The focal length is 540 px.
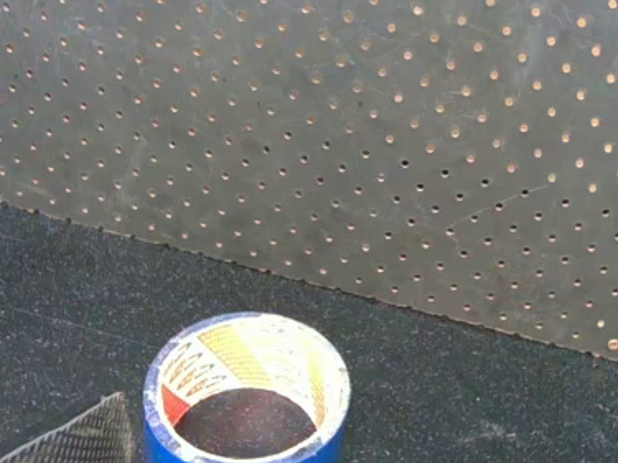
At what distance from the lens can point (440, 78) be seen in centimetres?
30.6

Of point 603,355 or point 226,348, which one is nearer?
point 226,348

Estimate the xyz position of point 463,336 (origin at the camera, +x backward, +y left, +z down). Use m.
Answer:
(-0.355, -0.105, 0.072)

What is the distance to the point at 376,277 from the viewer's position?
37.1cm

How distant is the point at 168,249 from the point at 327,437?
229 millimetres

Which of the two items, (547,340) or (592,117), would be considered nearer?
(592,117)

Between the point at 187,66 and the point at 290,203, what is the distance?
10.7 cm

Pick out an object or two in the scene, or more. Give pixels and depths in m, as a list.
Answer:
- blue tape roll [248, 409]: 0.290 m

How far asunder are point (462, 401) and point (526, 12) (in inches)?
8.73

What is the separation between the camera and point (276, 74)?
0.34m

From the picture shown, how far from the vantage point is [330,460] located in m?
0.23

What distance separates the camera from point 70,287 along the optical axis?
36.0cm

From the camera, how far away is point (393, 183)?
34.1 cm

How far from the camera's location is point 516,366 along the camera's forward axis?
33.4cm

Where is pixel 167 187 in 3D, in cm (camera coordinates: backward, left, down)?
(-39.0, 9.6, -3.1)

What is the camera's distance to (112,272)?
37.8 cm

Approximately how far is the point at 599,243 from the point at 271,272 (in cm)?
22.2

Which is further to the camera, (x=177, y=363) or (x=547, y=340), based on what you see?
(x=547, y=340)
